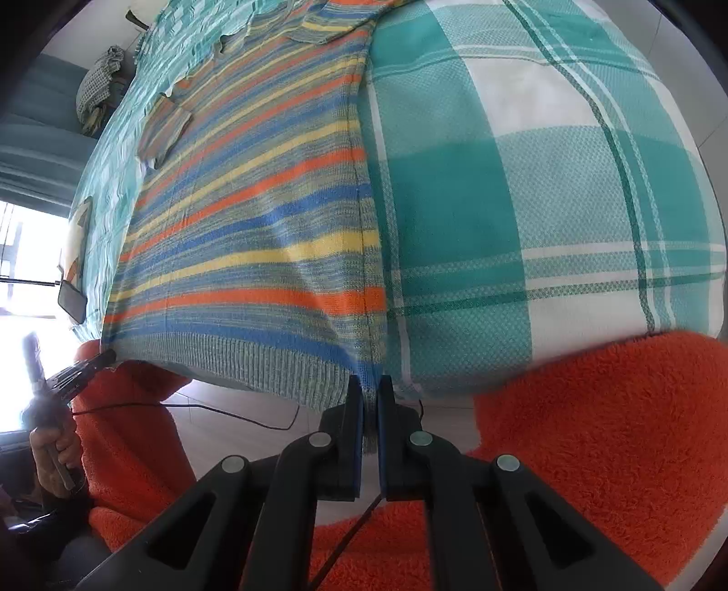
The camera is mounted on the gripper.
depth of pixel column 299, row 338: 15.2 centimeters.
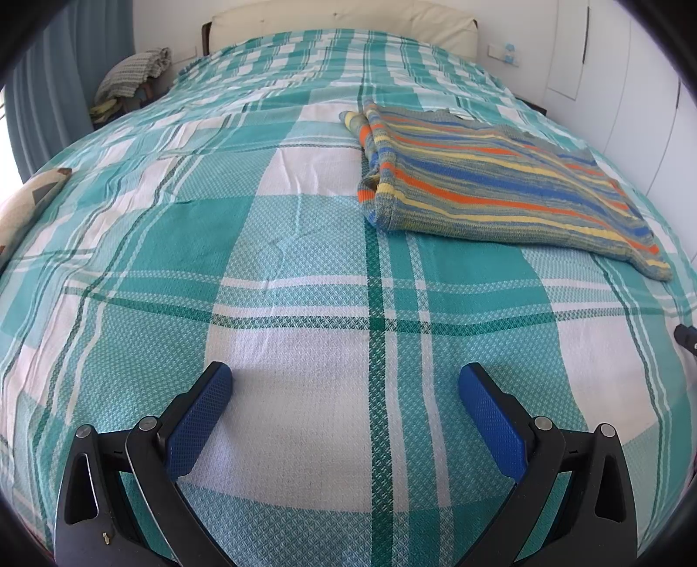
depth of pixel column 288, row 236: 14.3 centimeters.
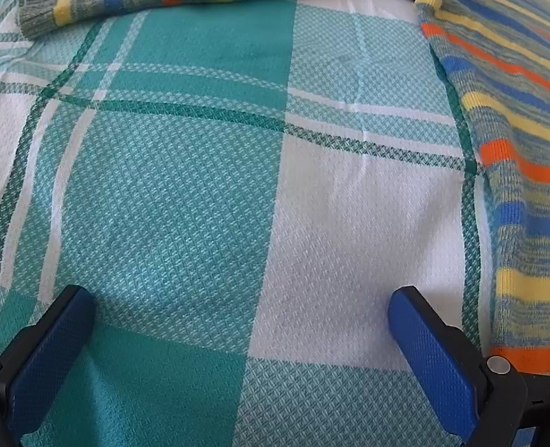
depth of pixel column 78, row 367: 8.2 centimeters.
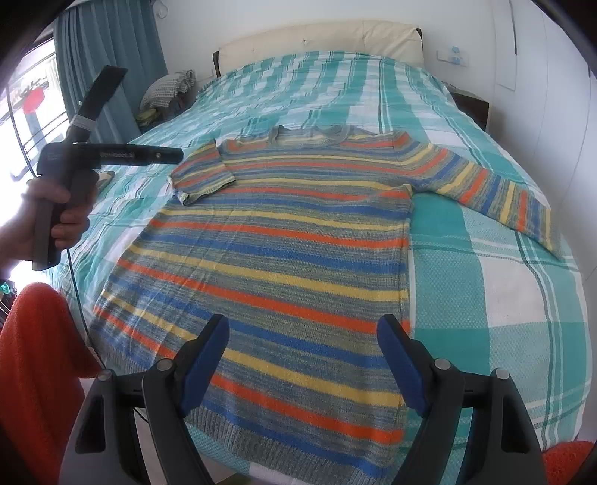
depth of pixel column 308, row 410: 13.5 centimeters.
